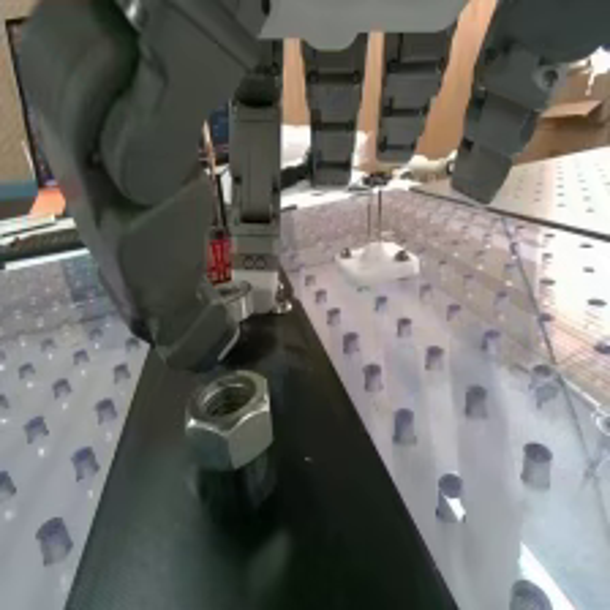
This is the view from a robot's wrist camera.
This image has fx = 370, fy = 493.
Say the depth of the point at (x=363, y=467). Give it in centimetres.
8.7cm from the camera.

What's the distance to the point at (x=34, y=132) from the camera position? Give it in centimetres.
Approximately 91.6cm.

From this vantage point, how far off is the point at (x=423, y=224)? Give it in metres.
The depth is 0.292m.

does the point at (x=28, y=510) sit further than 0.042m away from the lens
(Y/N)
Y.

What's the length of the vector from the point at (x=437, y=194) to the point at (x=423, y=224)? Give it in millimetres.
Close to 116mm.

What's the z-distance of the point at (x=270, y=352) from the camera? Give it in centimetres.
It's about 13.8cm away.

